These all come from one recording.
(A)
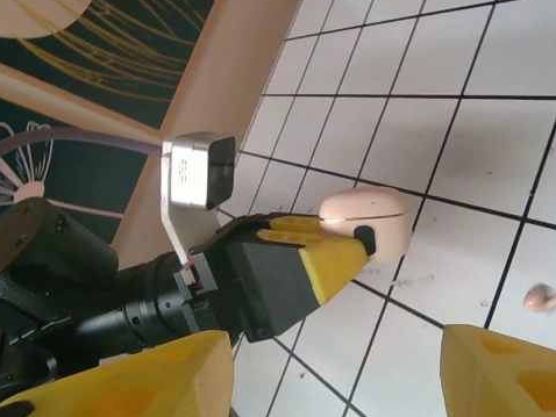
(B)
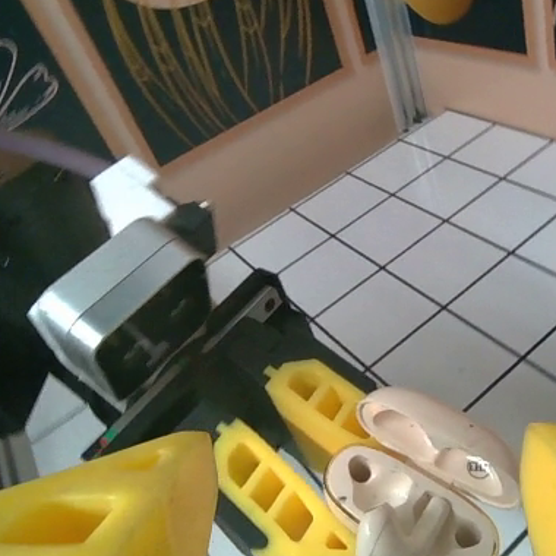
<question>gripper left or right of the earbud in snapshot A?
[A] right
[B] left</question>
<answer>B</answer>
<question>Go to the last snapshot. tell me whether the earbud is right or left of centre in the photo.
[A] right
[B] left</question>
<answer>A</answer>
